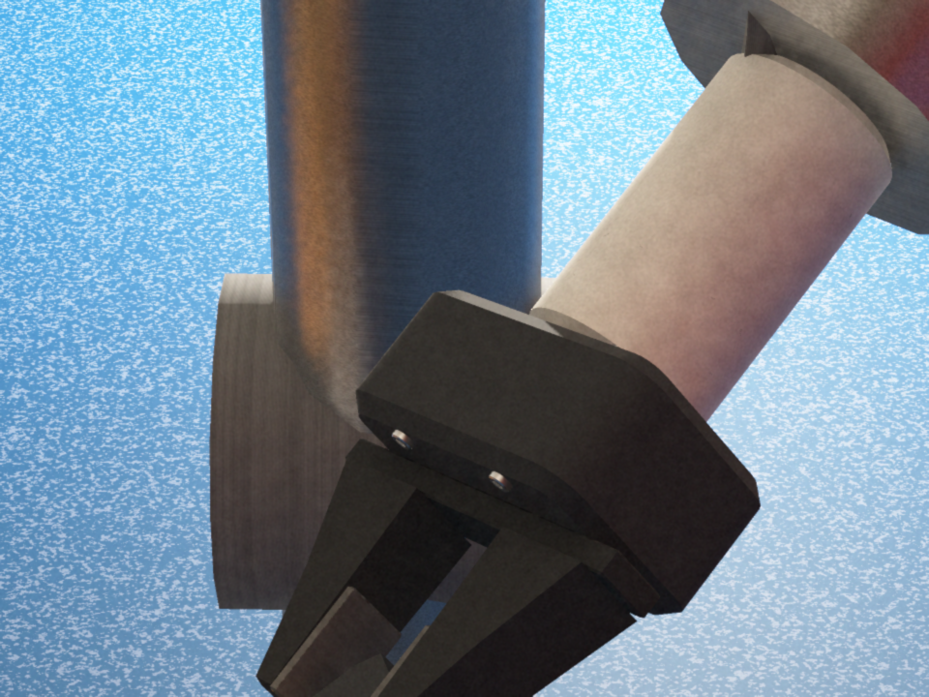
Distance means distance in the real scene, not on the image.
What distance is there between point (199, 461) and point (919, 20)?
821mm

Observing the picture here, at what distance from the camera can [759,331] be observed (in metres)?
0.71

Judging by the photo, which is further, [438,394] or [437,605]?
[437,605]

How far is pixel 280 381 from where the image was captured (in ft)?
3.43

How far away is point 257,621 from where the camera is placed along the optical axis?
1.36m

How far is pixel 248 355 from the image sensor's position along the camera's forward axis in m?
1.05

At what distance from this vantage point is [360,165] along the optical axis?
983mm

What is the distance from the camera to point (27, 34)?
2.00 meters

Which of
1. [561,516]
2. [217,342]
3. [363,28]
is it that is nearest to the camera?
[561,516]

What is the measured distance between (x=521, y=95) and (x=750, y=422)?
556mm

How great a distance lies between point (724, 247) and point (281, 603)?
39.9 cm

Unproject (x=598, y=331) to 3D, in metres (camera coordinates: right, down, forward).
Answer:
(0.027, -0.003, 0.699)

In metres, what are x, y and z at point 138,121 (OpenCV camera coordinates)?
(-0.173, -0.121, 1.865)

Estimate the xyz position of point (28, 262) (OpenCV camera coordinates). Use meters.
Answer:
(-0.209, -0.041, 1.686)

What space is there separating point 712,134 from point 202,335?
2.987 feet

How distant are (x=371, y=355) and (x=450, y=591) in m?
0.09

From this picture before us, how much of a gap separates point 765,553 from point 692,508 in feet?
2.39

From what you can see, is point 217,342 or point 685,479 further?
point 217,342

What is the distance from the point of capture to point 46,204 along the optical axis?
1755 mm

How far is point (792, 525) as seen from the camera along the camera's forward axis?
1.43 m

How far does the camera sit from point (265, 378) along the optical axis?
1.05 m

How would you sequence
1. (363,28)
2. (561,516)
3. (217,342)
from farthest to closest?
(217,342)
(363,28)
(561,516)

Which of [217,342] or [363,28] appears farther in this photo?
[217,342]
